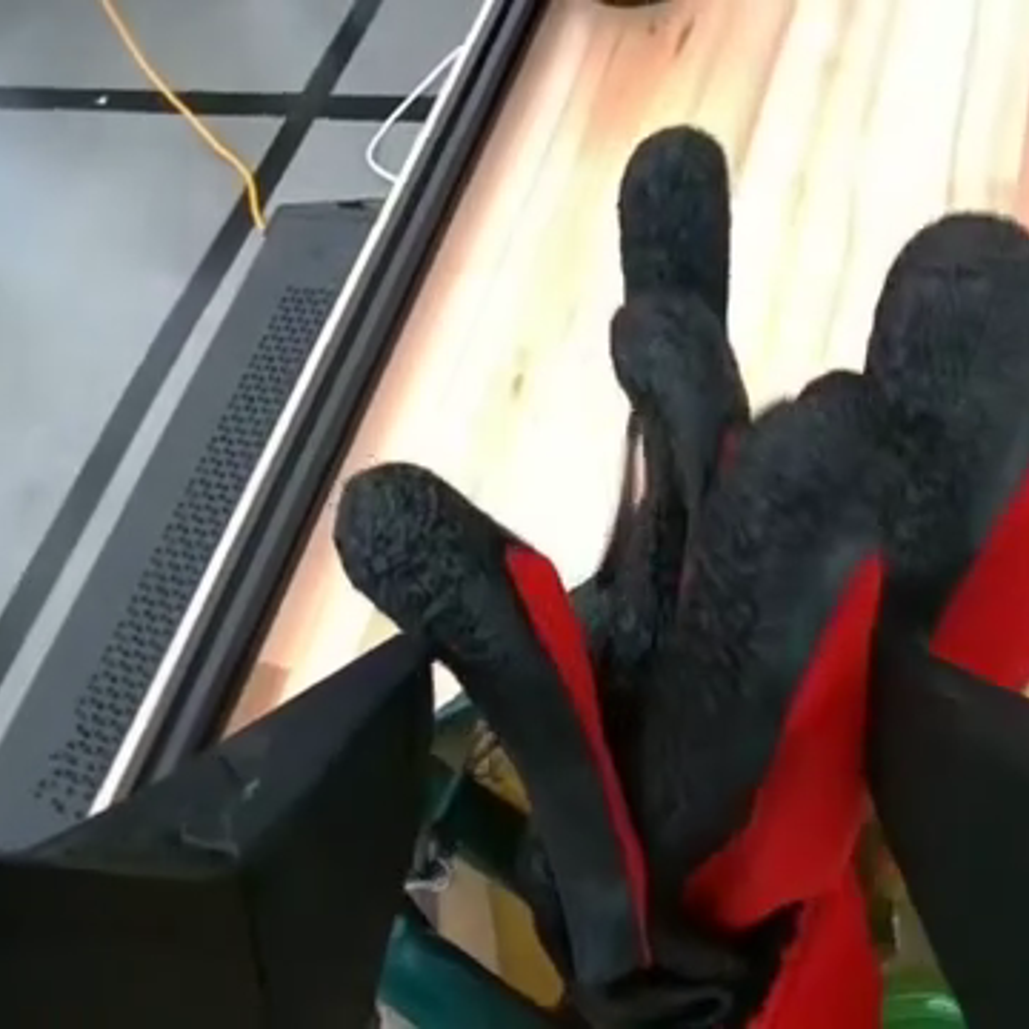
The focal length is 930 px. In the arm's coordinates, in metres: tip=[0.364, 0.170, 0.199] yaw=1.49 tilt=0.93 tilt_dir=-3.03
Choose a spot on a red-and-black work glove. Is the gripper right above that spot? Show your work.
Red-and-black work glove: pixel (816, 615)
Going straight down, the gripper lands at: (650, 684)
Offset right in the picture ~ 0.019 m
Offset up in the picture ~ 0.002 m
Picture right, in the arm's axes = (cos(yaw), sin(yaw)) = (cos(1.49), sin(1.49)) = (0.081, 0.997)
Picture up, in the arm's axes = (-sin(yaw), cos(yaw)) = (-0.997, 0.081)
Move = offset right * picture right + offset up * picture up = 0.019 * (0.081, 0.997) + 0.002 * (-0.997, 0.081) = (0.000, 0.019) m
Target = tip + move = (0.364, 0.170) + (0.000, 0.019) = (0.364, 0.189) m
Distance to move = sqrt(0.000**2 + 0.019**2) = 0.019 m
Lined up (within 0.02 m)? 0.019 < 0.02, so yes
